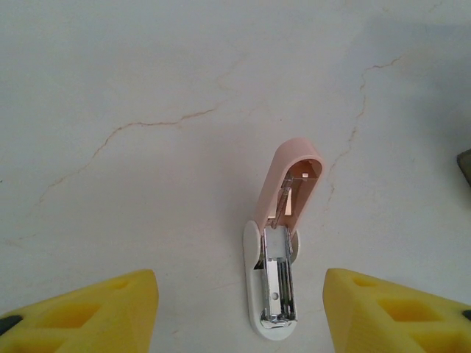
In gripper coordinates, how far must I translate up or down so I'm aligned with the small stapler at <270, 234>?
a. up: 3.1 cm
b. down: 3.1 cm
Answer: b.
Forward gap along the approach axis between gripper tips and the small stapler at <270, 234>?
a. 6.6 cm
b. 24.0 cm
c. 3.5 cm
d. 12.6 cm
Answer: a.
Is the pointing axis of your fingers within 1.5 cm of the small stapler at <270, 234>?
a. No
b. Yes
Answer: a.
